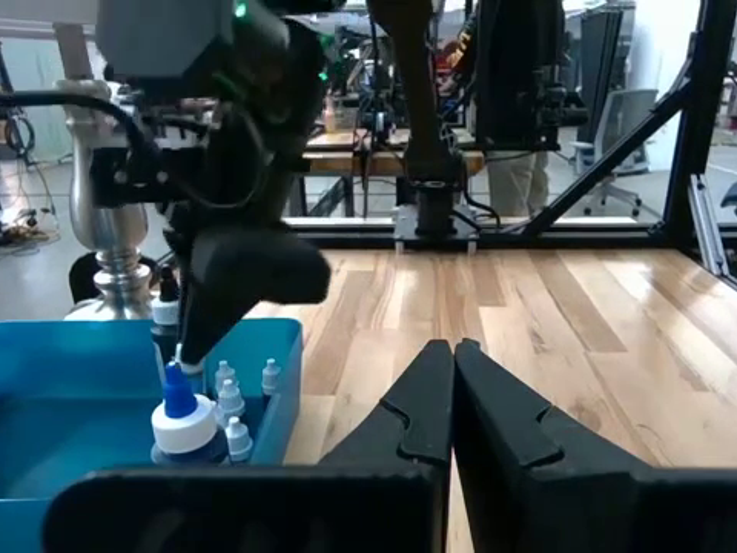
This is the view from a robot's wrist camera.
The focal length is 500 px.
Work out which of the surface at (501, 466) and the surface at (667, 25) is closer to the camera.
surface at (501, 466)
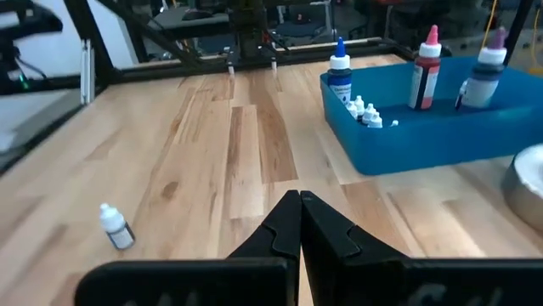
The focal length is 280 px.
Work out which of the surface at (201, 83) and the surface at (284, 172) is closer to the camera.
surface at (284, 172)
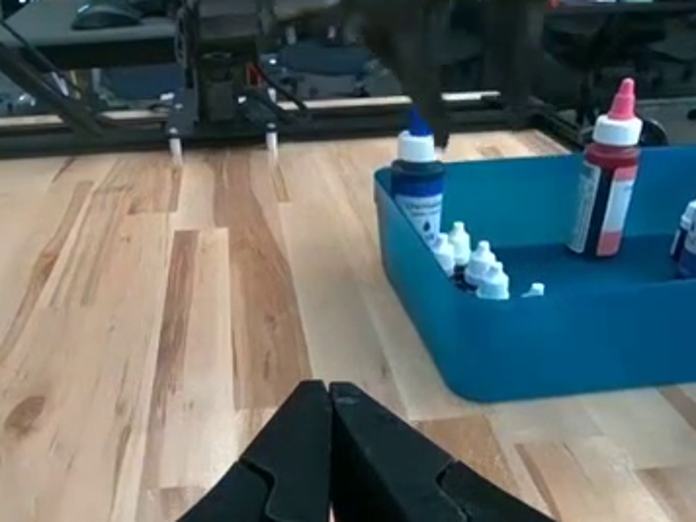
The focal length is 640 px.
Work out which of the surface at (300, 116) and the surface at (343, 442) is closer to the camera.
surface at (343, 442)
